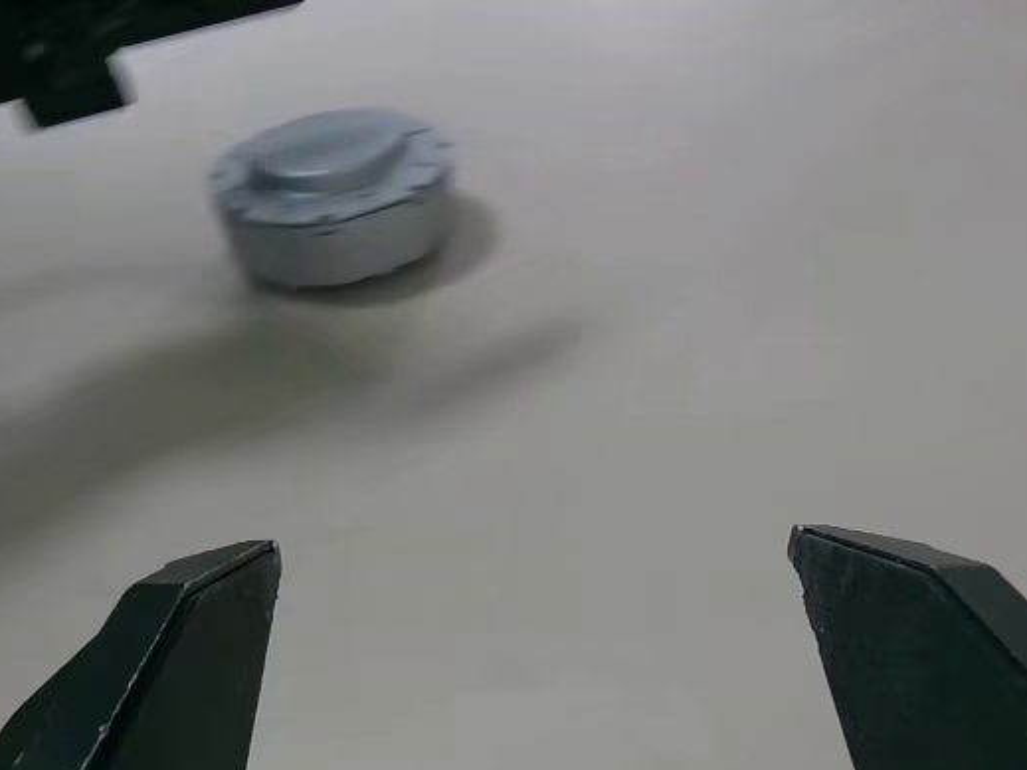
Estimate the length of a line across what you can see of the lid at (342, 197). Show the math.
Real size ≈ 8.6 cm
Edges: (222, 221), (449, 176)
Size in pixels = √((449 - 222)² + (221 - 176)²) = 231 px
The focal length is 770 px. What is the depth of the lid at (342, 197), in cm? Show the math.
Depth = focal length × real size / size in pixels = 770 × 8.6 / 231 = 28.7 cm
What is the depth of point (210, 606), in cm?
7.9
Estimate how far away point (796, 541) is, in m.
0.103
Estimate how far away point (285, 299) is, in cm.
30.0
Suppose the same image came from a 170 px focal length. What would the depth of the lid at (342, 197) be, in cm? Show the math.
Depth = focal length × real size / size in pixels = 170 × 8.6 / 231 = 6.3 cm
